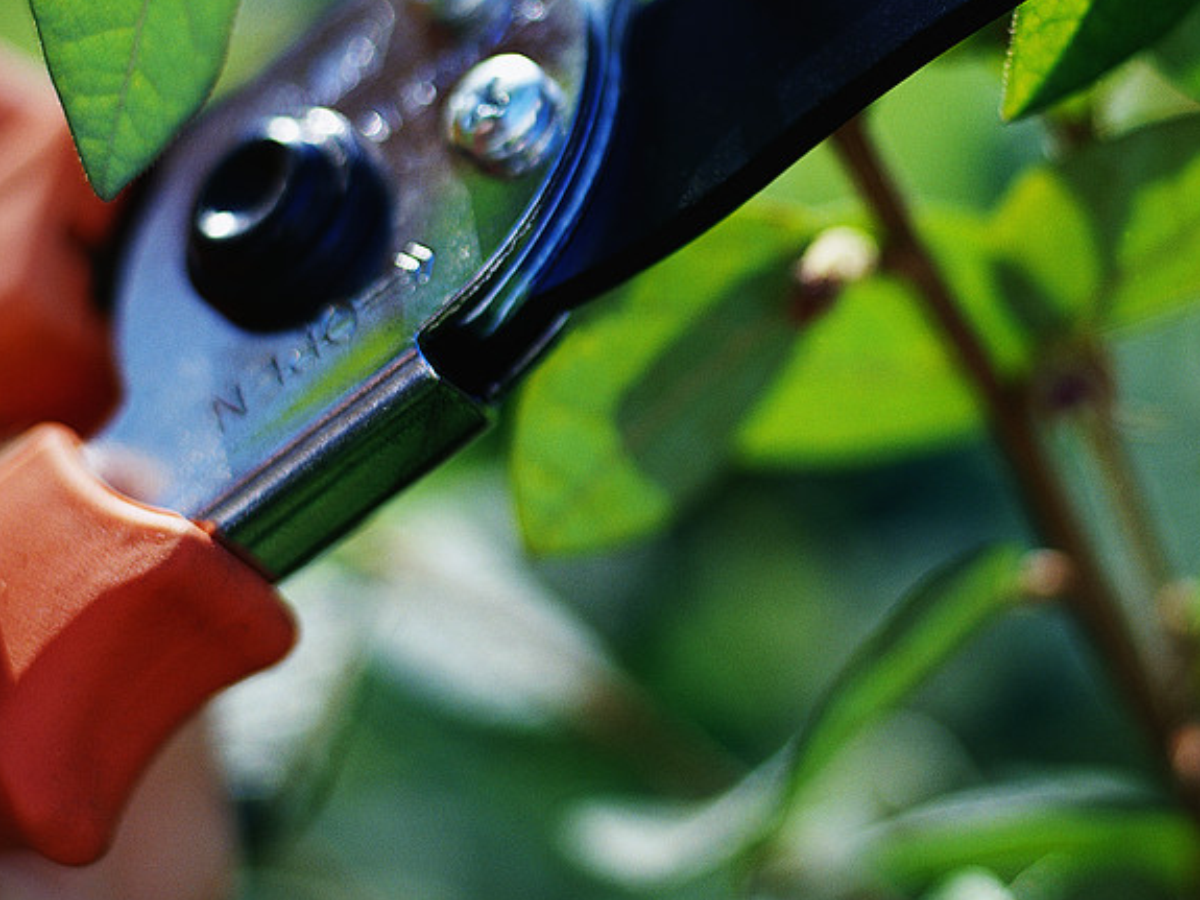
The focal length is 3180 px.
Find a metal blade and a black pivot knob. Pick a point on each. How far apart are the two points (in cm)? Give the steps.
Metal blade: pixel (821, 44), depth ≈ 20.7 cm
Black pivot knob: pixel (286, 224), depth ≈ 22.7 cm
Difference across the image ≈ 4.0 cm
Depth difference = 22.7 - 20.7 = 2.0 cm
Distance = √(difference across the image² + depth difference²) = √(4.0² + 2.0²) = 4.5 cm
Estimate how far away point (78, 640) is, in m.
0.216
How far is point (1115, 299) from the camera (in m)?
0.236
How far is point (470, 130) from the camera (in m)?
0.225
